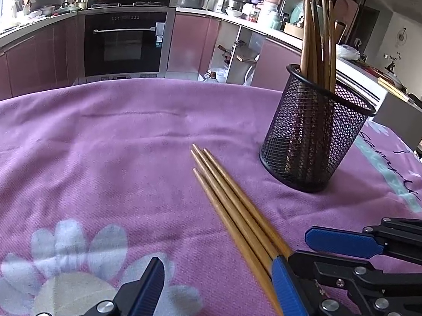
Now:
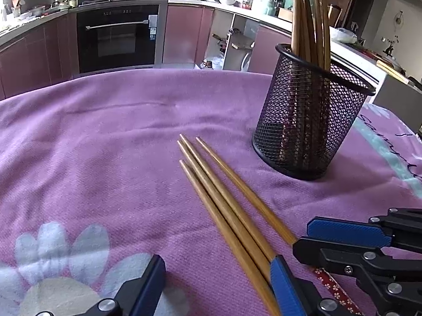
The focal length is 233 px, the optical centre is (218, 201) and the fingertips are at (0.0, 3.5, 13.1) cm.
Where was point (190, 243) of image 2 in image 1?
[203, 245]
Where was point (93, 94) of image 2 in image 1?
[108, 100]
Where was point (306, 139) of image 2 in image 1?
[310, 154]
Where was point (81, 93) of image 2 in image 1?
[96, 98]
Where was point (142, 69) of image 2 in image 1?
[152, 78]
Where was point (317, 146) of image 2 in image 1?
[320, 161]
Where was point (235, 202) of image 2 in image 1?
[244, 210]
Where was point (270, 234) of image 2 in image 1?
[276, 240]
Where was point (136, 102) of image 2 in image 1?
[149, 110]
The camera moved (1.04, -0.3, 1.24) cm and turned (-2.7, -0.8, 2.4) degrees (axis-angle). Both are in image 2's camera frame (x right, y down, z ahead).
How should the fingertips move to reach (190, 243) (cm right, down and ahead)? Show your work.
In image 1: (203, 245)
Lens distortion: small
Corrected for the turn = (203, 245) rotated by (2.7, 0.8, -2.4) degrees = (208, 234)
Shift in x = 208 − 190 = 18 px
Pixels from centre = 208 − 218 = -10 px
Depth = (focal length × move right − pixels from centre × move ahead) / shift = (233 × 1.04 − (-10) × 1.24) / 18 = (242.32 − (-12.4)) / 18 = 254.72 / 18 = 14.2 cm
Right of the camera = (x − centre x) × depth / focal length = (190 − 218) × 14.2 / 233 = -1.7 cm
Down from the camera = (y − centre y) × depth / focal length = (243 − 201) × 14.2 / 233 = 2.6 cm
Offset = (right, down, depth) − fingertips = (-1.7, 2.6, 14.2) − (0.0, 3.5, 13.1) = (-1.7, -0.9, 1.1) cm
Would closing now pinch that exact spot? maybe
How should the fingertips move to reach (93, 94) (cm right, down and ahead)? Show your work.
In image 1: (108, 100)
Lens distortion: too large to triangulate
Depth by eye ≈ 21.4 cm
Right of the camera ≈ -14.0 cm
Down from the camera ≈ -12.0 cm
Offset = (right, down, depth) − fingertips = (-14.0, -12.0, 21.4) − (0.0, 3.5, 13.1) = (-14.0, -15.5, 8.3) cm
Would closing now pinch that exact spot? no
